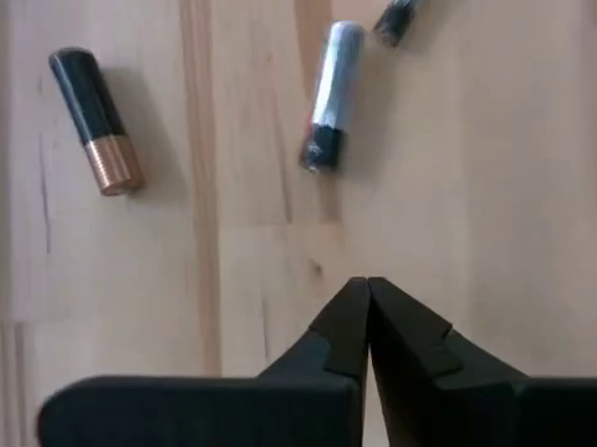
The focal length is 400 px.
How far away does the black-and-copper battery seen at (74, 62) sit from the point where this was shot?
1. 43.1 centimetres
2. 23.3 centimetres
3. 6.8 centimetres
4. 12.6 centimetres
4

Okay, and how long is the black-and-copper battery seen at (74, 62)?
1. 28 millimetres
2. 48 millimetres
2

